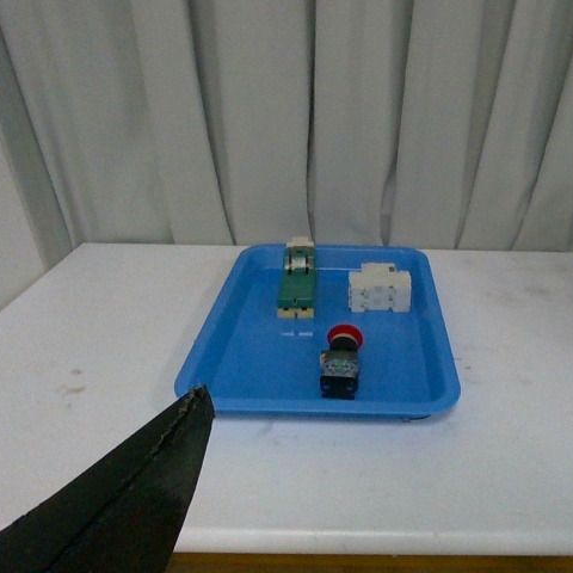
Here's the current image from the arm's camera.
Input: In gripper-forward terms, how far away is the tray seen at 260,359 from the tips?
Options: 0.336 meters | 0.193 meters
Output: 0.336 meters
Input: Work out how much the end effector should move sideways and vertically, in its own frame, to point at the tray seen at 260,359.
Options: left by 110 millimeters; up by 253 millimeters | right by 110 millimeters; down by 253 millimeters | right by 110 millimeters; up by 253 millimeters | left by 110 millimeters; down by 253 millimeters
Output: left by 110 millimeters; down by 253 millimeters
